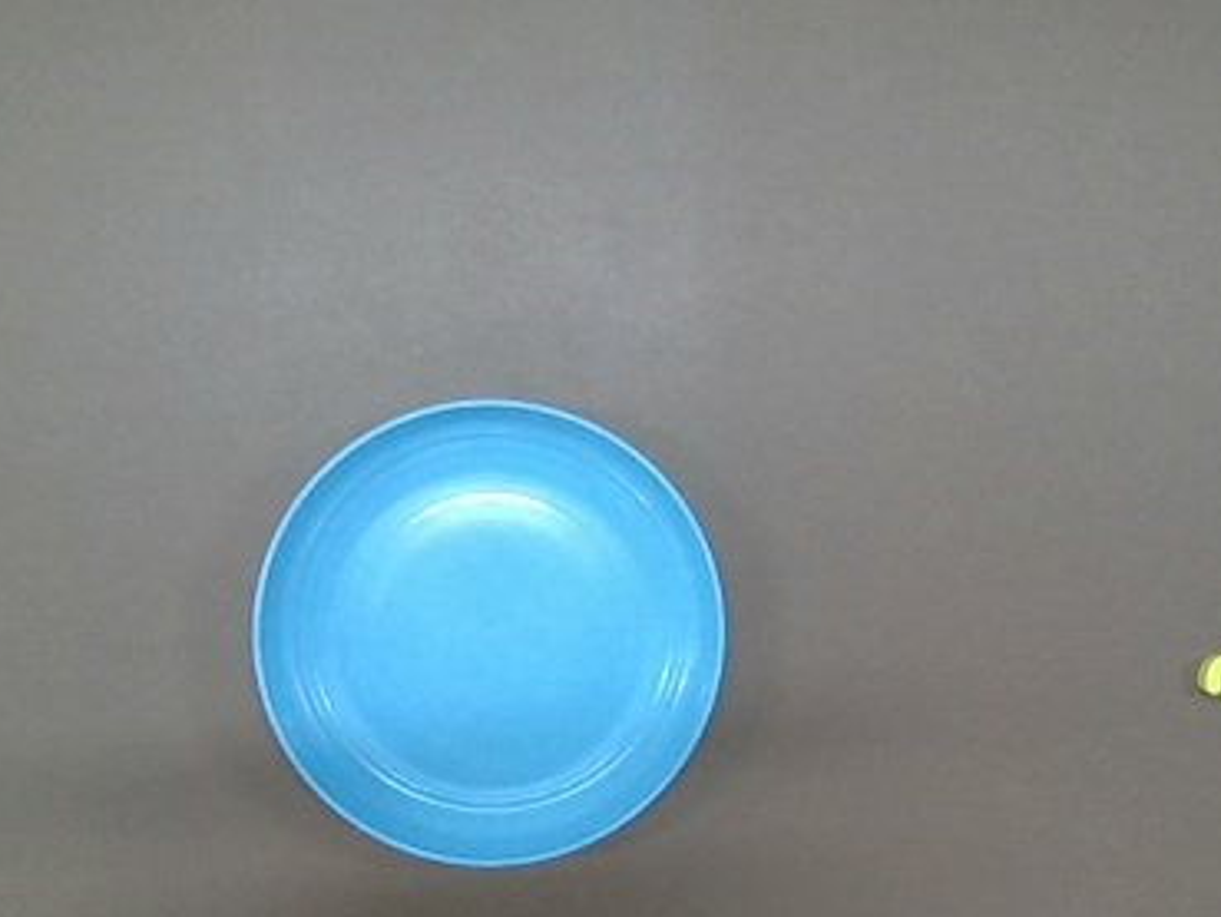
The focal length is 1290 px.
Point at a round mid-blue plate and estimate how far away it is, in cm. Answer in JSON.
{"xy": [491, 587], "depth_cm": 55.5}
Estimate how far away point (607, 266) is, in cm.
55.1
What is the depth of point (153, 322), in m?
0.54
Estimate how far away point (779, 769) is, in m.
0.58
